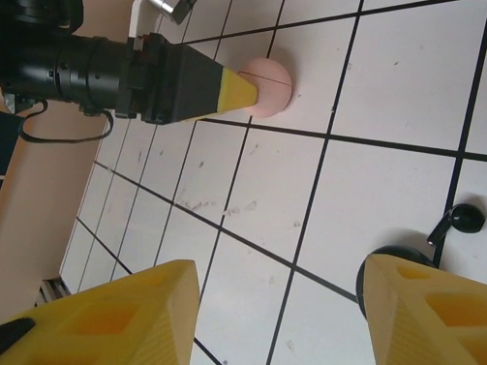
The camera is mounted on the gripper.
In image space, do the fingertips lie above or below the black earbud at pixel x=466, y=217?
below
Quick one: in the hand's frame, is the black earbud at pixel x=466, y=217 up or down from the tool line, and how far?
down 0.053 meters
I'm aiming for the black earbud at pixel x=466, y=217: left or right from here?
right
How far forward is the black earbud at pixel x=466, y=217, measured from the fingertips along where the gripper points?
0.090 meters
